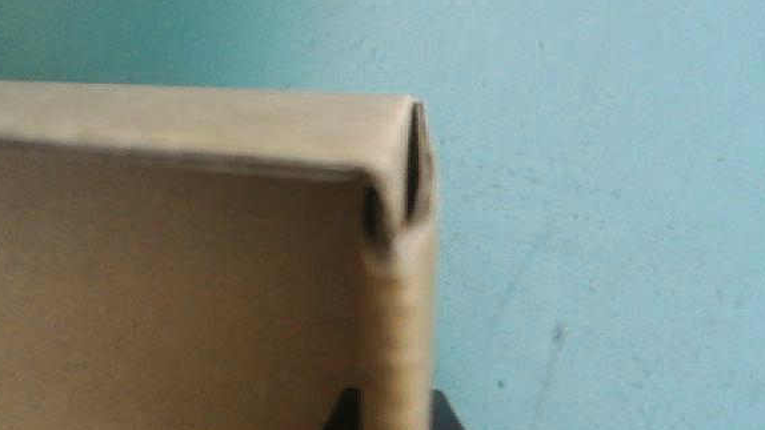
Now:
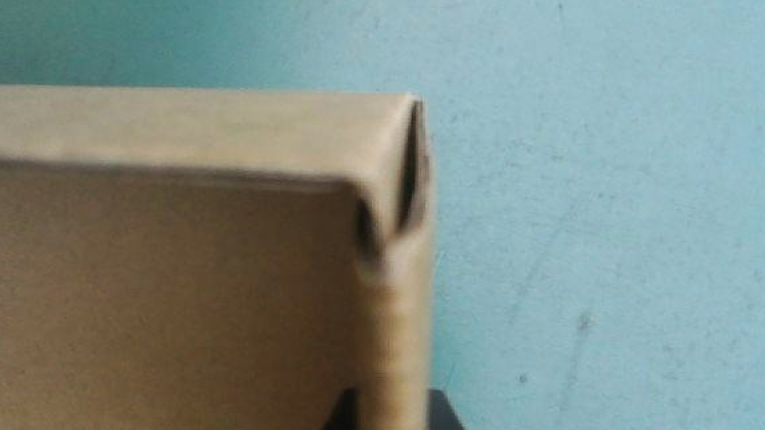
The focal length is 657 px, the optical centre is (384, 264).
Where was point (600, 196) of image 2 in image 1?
[575, 217]
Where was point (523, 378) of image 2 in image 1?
[501, 384]
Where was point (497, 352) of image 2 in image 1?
[478, 358]
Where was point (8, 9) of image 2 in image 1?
[38, 32]
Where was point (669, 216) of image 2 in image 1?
[638, 237]
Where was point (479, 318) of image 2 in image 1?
[461, 327]
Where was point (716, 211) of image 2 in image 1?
[681, 233]
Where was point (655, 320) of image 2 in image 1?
[624, 332]
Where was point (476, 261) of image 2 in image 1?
[460, 274]
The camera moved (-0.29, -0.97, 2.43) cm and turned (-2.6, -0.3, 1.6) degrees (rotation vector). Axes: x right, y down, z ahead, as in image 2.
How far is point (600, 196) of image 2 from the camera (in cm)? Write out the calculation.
Same point in image 1: (575, 217)
Lens distortion: small
With the camera's turn undone = (575, 217) rotated by (2.6, 0.3, -1.6) degrees = (578, 181)
Parallax in x = 578 - 600 = -22 px
Pixels from centre = 578 - 384 = 194 px
Depth = (focal length × move right - pixels from centre × move ahead) / parallax = (657 × (-0.29) - 194 × 2.43) / (-22) = (-190.53 - 471.42) / (-22) = -661.95 / (-22) = 30.1 cm
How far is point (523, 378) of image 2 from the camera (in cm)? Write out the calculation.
Same point in image 1: (501, 384)
Lens distortion: small
With the camera's turn undone = (501, 384) rotated by (2.6, 0.3, -1.6) degrees = (507, 350)
Parallax in y = 350 - 378 = -28 px
Pixels from centre = 350 - 264 = 86 px
Depth = (focal length × move down - pixels from centre × move ahead) / parallax = (657 × (-0.97) - 86 × 2.43) / (-28) = (-637.29 - 208.98) / (-28) = -846.27 / (-28) = 30.2 cm
